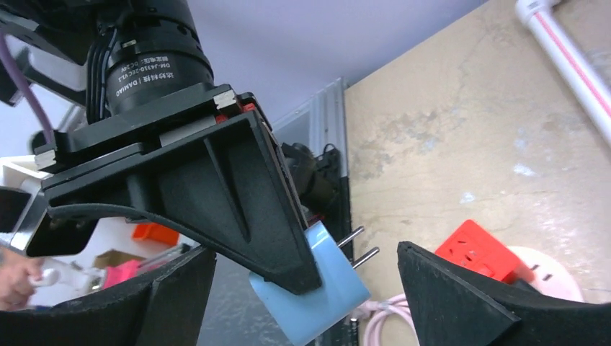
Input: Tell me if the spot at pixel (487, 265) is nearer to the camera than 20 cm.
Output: No
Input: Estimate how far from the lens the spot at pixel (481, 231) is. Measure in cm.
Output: 29.4
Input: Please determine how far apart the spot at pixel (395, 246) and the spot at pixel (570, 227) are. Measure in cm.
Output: 19.8
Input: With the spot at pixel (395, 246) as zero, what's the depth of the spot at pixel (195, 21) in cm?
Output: 15.8
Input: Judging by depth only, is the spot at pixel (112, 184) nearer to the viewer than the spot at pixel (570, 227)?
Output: Yes
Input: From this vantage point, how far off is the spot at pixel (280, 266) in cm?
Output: 12.9
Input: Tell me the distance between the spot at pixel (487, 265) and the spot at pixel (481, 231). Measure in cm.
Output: 3.3
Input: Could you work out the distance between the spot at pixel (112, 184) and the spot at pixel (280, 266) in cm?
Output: 7.9
